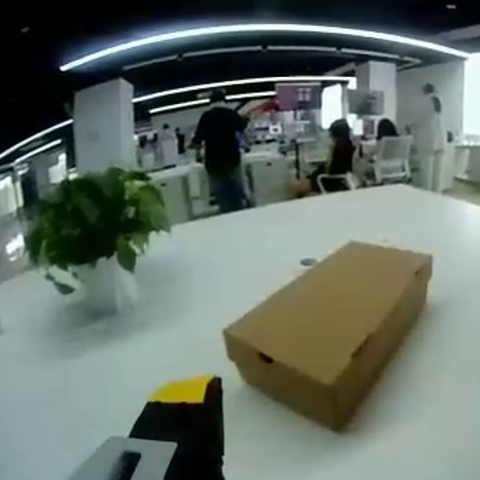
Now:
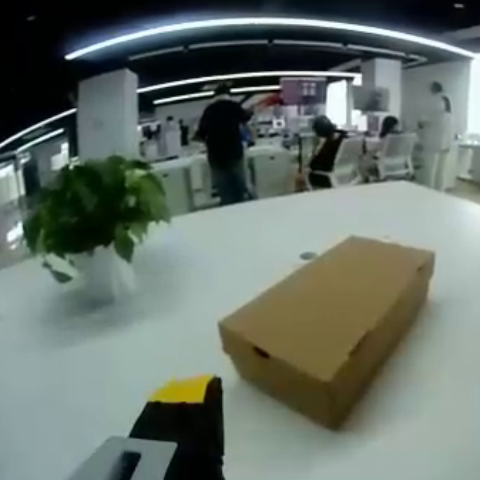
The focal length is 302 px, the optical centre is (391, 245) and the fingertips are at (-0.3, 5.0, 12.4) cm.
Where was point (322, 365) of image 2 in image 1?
[324, 368]
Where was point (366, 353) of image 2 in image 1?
[368, 357]
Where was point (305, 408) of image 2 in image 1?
[309, 411]
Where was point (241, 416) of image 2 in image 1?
[243, 418]
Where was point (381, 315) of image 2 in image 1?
[381, 319]
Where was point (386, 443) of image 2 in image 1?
[387, 446]
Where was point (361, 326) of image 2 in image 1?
[362, 330]
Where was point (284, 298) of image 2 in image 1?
[285, 304]
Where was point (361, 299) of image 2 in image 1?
[361, 304]
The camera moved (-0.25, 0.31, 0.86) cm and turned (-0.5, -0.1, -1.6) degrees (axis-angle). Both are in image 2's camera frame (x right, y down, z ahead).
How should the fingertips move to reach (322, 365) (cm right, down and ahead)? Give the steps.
Match in image 1: (324, 368)
Lens distortion: too large to triangulate
Depth ≈ 25.1 cm
Right of the camera ≈ -6.2 cm
Down from the camera ≈ 10.7 cm
Offset = (right, down, depth) − fingertips = (-6.2, 10.7, 25.1) − (-0.3, 5.0, 12.4) = (-5.9, 5.7, 12.7) cm
Would the fingertips close on that exact spot? no
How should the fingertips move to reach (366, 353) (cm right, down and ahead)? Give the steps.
Match in image 1: (368, 357)
Lens distortion: small
Corrected for the turn = (368, 357) rotated by (0.5, 0.1, 1.6) degrees = (366, 353)
Shift in x = 366 − 366 = 0 px, too small to triangulate
Depth ≈ 30.3 cm
Right of the camera ≈ -2.6 cm
Down from the camera ≈ 11.4 cm
Offset = (right, down, depth) − fingertips = (-2.6, 11.4, 30.3) − (-0.3, 5.0, 12.4) = (-2.3, 6.4, 17.9) cm
Would the fingertips close on that exact spot? no
